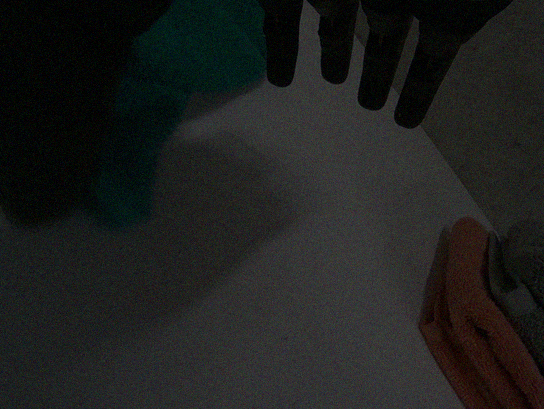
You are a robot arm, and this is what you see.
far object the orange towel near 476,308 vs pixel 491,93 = Pixel 491,93.
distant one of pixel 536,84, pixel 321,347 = Pixel 536,84.
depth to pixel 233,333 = 17.5 cm.
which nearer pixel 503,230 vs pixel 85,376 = Pixel 85,376.
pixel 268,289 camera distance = 20.5 cm.
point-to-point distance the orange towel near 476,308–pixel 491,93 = 47.4 cm.
